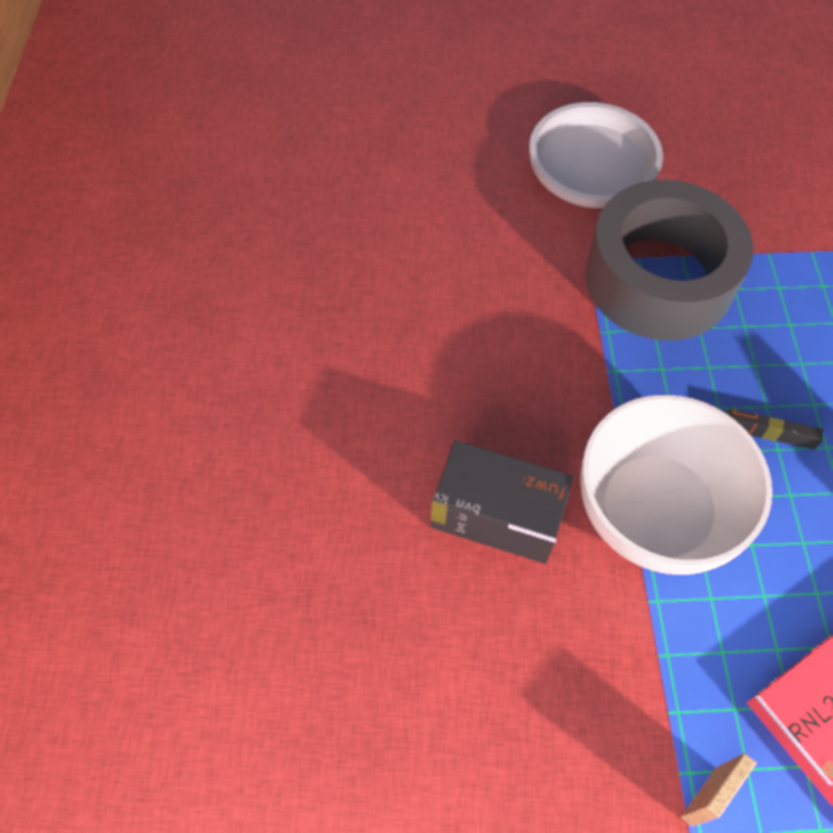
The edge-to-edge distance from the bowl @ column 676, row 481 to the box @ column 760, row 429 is 0.028 metres.
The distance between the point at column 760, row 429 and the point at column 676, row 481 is 0.072 metres.
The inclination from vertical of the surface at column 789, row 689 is 90 degrees.
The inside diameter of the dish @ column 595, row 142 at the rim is 0.097 metres.
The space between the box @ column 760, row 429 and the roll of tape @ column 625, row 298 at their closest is 0.069 metres.
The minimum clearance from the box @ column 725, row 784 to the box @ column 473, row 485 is 0.153 metres.
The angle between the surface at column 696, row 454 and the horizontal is 50 degrees.
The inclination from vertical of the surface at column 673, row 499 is 90 degrees.
